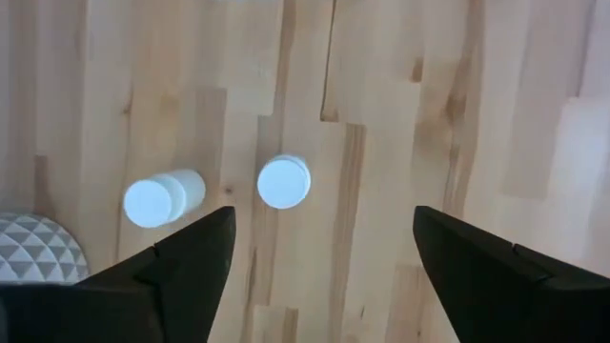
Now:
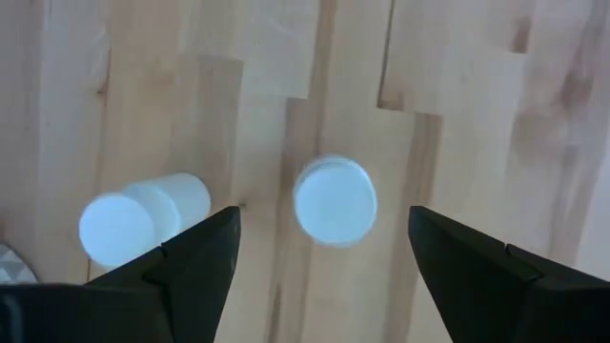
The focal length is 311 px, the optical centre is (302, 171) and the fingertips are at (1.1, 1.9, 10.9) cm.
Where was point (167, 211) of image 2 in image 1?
[179, 193]
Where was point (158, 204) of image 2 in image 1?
[174, 188]
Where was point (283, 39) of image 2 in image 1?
[255, 74]
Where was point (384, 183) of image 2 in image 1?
[326, 172]
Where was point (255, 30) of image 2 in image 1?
[235, 67]
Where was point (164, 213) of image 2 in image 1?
[178, 194]
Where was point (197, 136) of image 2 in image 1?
[195, 142]
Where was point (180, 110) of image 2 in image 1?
[183, 124]
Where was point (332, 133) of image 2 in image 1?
[289, 139]
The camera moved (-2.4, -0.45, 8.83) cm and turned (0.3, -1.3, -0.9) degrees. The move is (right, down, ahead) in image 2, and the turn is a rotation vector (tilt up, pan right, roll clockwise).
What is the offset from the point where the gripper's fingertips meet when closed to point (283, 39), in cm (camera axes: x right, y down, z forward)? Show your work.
Match in image 1: (255, 74)
Lens distortion: small
Without the rotation = (255, 74) rotated by (-0.3, 1.3, 0.9) degrees = (264, 75)
Disparity in y = 75 - 39 = 36 px
Pixels from centre = 75 - 171 = -96 px
Depth = (focal length × move down - pixels from centre × move ahead) / disparity = (311 × (-0.45) - (-96) × 8.83) / 36 = (-139.95 - (-847.68)) / 36 = 707.73 / 36 = 19.7 cm
Right of the camera = (x - centre x) × depth / focal length = (283 - 302) × 19.7 / 311 = -1.2 cm
Down from the camera = (y - centre y) × depth / focal length = (39 - 171) × 19.7 / 311 = -8.4 cm
Offset = (right, down, depth) - fingertips = (-1.2, -8.4, 19.7) - (1.1, 1.9, 10.9) = (-2.3, -10.3, 8.8) cm
Between the fingers? no
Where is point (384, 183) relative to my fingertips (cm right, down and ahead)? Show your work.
Match in image 1: (326, 172)
Lens distortion: small
Without the rotation = (326, 172) rotated by (-0.3, 1.3, 0.9) degrees = (333, 174)
Disparity in x = 333 - 384 = -51 px
Pixels from centre = 333 - 302 = 31 px
Depth = (focal length × move right - pixels from centre × move ahead) / disparity = (311 × (-2.4) - 31 × 8.83) / (-51) = (-746.4 - 273.73) / (-51) = -1020.13 / (-51) = 20.0 cm
Right of the camera = (x - centre x) × depth / focal length = (384 - 302) × 20.0 / 311 = 5.3 cm
Down from the camera = (y - centre y) × depth / focal length = (183 - 171) × 20.0 / 311 = 0.8 cm
Offset = (right, down, depth) - fingertips = (5.3, 0.8, 20.0) - (1.1, 1.9, 10.9) = (4.2, -1.1, 9.1) cm
Between the fingers? no
